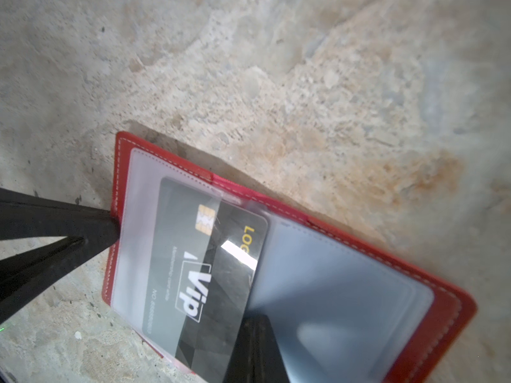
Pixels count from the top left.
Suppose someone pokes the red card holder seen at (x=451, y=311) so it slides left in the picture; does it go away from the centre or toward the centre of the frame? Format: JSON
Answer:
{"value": "toward the centre"}
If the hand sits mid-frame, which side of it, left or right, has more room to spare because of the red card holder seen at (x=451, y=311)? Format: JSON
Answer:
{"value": "left"}
